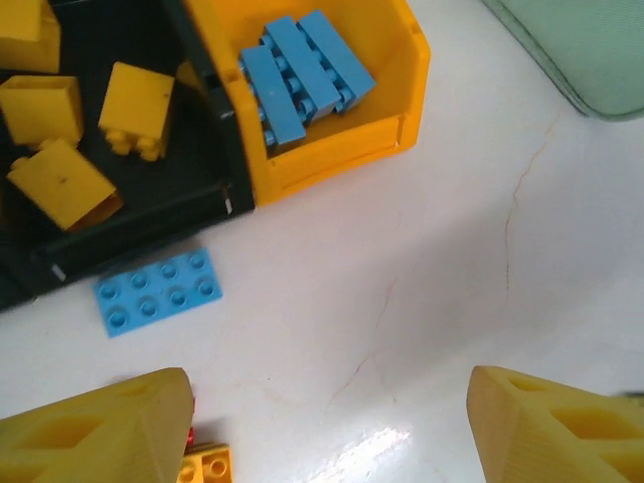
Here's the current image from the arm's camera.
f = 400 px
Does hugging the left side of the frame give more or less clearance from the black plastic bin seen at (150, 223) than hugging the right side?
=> less
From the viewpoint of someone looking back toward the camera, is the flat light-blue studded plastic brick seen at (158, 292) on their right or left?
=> right
